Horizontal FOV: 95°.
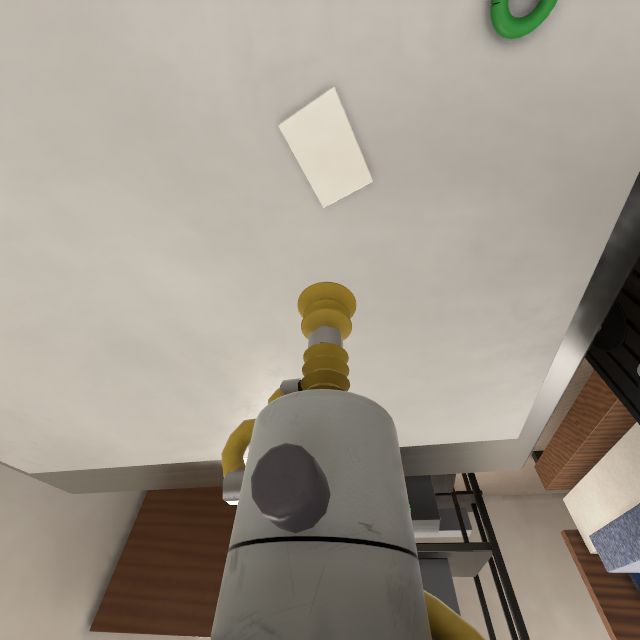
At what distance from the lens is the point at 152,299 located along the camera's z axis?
42.9cm

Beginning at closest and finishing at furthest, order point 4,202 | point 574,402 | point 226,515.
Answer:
1. point 4,202
2. point 226,515
3. point 574,402

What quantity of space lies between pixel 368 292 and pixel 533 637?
371.3cm

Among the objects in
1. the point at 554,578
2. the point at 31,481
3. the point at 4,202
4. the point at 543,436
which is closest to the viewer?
the point at 4,202

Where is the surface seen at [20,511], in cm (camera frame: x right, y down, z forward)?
(-107.2, 68.6, 105.1)

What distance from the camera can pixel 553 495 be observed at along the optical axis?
119.32 inches

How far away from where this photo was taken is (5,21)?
0.771ft

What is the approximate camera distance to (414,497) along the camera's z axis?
57.60 inches

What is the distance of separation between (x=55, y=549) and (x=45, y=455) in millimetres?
632

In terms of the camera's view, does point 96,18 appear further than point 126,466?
No

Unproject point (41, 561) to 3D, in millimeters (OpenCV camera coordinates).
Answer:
(-1033, 895, 1088)

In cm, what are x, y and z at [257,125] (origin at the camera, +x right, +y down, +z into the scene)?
(-5.9, -18.4, 27.8)

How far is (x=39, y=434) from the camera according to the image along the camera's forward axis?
746 mm

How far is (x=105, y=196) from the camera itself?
328 mm

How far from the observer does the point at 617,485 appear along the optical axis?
1.587 metres

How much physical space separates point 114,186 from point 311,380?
359mm

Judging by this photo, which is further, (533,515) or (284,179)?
(533,515)

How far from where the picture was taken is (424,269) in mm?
380

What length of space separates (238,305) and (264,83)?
26.5 centimetres

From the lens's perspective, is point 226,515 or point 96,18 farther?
point 226,515

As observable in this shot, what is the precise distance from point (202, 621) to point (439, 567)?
926 mm

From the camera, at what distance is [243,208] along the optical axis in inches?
13.09

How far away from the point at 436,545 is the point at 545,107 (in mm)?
1318
